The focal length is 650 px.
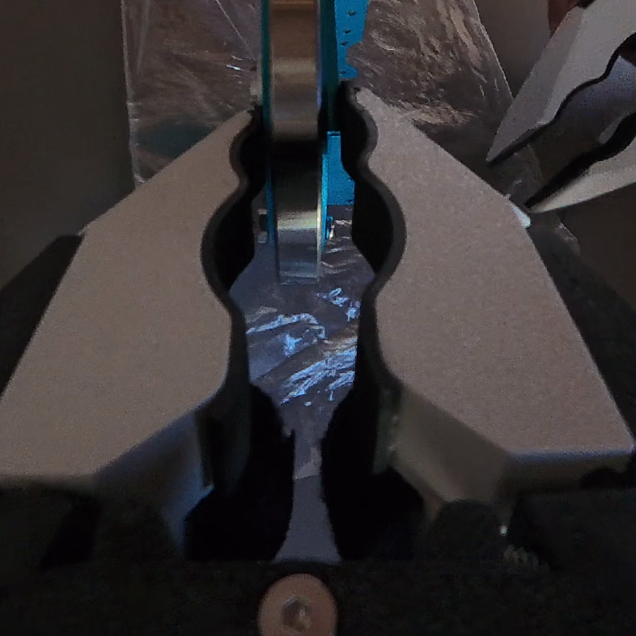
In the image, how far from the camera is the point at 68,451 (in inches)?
2.76

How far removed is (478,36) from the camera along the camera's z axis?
0.945ft

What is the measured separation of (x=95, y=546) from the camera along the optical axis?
0.226 ft

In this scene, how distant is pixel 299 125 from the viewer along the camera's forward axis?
0.388ft

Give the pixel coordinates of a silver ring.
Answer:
(292, 61)

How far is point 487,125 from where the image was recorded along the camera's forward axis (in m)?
0.269
